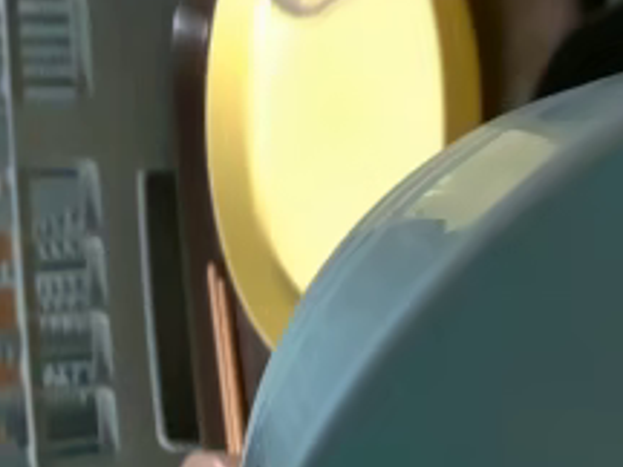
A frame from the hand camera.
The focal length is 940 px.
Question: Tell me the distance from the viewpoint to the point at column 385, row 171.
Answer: about 30.9 cm

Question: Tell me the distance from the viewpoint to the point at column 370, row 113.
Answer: about 32.0 cm

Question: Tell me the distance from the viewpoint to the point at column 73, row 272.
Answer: about 47.5 cm

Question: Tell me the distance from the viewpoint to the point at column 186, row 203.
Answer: about 49.1 cm

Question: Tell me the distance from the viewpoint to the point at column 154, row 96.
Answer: about 49.3 cm

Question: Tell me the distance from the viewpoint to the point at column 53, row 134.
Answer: about 47.2 cm

